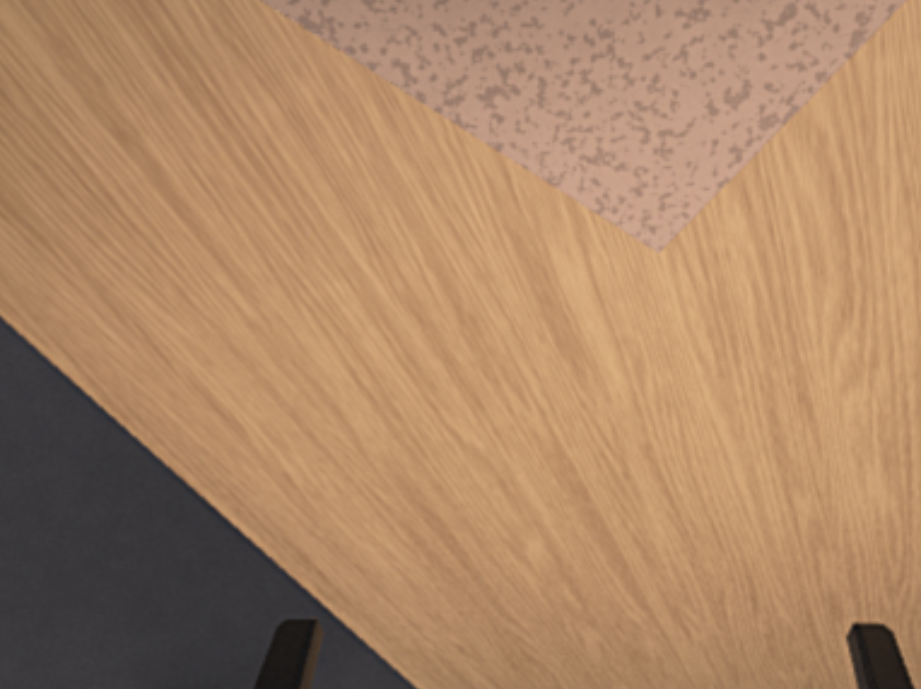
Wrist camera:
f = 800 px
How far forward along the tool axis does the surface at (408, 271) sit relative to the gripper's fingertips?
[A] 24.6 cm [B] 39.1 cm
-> A
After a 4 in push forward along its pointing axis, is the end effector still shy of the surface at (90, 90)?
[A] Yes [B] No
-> A
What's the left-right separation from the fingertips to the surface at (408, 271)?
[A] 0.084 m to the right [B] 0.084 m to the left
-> B
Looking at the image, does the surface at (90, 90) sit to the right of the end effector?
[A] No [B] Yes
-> A
